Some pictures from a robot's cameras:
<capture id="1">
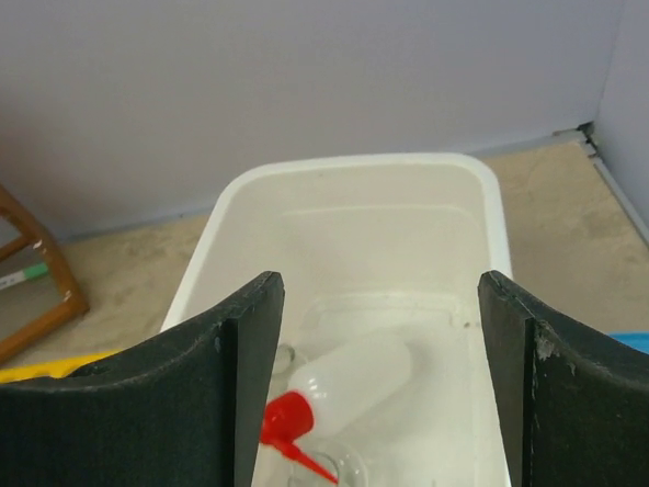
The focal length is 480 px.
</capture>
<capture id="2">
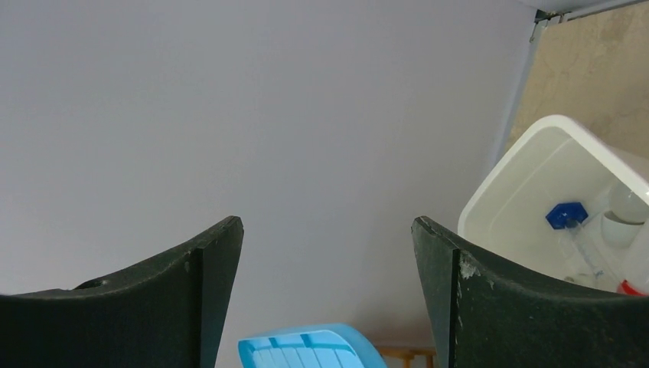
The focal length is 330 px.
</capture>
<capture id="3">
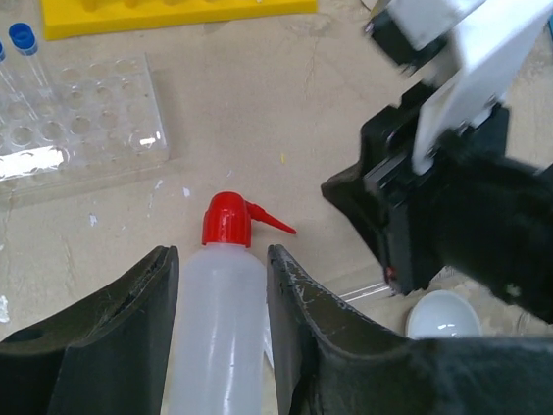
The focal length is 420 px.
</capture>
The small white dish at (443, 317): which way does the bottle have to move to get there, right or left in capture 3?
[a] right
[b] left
a
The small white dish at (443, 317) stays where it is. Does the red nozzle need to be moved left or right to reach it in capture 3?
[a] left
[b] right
b
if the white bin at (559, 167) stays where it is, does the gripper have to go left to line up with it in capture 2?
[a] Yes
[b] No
b
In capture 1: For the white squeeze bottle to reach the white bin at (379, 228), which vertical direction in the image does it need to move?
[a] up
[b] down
a
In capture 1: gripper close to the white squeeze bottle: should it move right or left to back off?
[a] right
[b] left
a
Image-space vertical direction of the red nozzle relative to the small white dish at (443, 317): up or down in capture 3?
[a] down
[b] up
b
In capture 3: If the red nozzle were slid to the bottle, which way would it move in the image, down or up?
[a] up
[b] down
b
